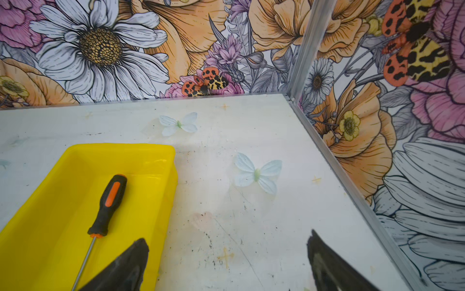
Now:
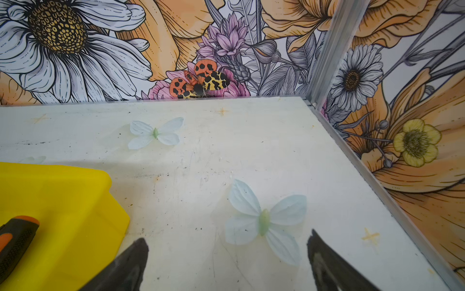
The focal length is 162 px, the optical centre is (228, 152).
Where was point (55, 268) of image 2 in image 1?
[165, 185]
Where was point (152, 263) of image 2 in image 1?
[196, 197]
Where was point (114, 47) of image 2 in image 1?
[142, 59]
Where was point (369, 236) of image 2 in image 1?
[316, 179]
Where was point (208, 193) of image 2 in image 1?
[222, 161]
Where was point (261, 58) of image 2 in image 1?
[252, 65]
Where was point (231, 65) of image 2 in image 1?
[229, 70]
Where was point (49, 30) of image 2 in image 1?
[94, 48]
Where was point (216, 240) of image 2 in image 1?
[230, 185]
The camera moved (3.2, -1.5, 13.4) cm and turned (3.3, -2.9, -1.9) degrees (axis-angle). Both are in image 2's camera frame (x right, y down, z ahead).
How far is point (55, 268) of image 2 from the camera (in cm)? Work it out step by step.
In image 1: (165, 185)
Lens distortion: small, but non-square pixels can throw off triangulation
Depth by eye ≈ 10.5 cm
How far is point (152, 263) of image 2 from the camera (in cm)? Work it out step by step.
In image 1: (196, 197)
Lens distortion: small, but non-square pixels can throw off triangulation
Depth by eye ≈ 17.1 cm
